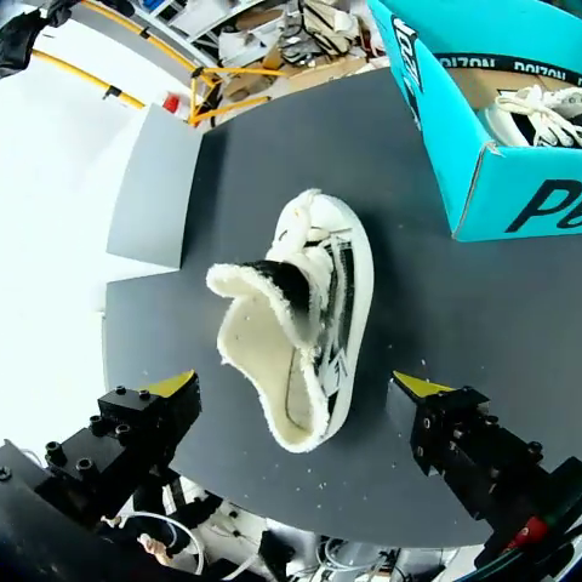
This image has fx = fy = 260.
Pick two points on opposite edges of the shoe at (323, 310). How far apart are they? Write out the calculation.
Real size ≈ 14.9 cm
Edge pixels: (238, 368), (372, 277)
Size in the image = sqrt((372 - 238)^2 + (368 - 277)^2) = 162 px
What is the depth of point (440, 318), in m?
0.216
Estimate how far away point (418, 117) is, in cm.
20.7
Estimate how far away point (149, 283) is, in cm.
44.9
